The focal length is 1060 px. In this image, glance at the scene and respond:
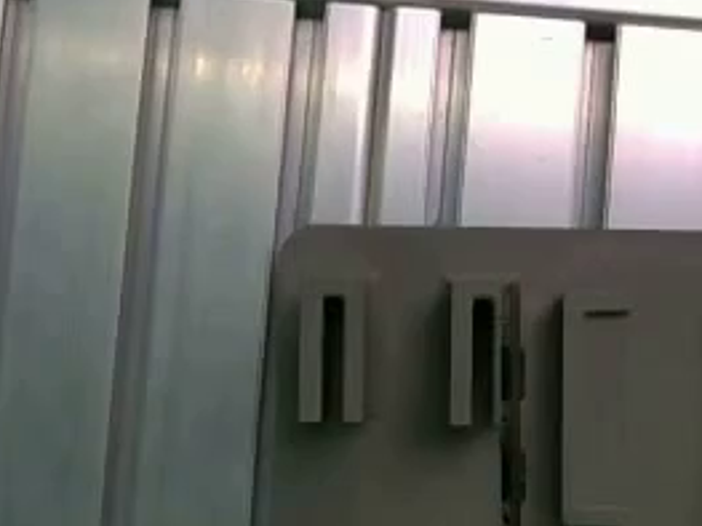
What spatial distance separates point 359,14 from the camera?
287 millimetres

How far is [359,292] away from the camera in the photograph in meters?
0.252

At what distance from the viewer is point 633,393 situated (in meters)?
0.269

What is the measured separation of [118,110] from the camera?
28.9 cm

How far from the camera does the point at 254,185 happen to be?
0.285 m

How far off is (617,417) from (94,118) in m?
0.158

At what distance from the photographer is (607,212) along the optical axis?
278mm

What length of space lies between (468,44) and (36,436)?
156mm

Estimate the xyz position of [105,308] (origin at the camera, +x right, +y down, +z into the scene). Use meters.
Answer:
(-0.064, 0.012, 0.286)

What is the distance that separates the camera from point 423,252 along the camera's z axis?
27.4 cm

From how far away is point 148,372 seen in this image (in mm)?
284

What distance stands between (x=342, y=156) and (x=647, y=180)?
0.268ft

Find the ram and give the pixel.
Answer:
[511, 489]

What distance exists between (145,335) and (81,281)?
0.022m

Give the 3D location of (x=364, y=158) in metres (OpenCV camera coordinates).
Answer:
(0.004, -0.028, 0.285)

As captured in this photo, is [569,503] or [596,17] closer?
[569,503]

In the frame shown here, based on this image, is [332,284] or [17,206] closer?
[332,284]
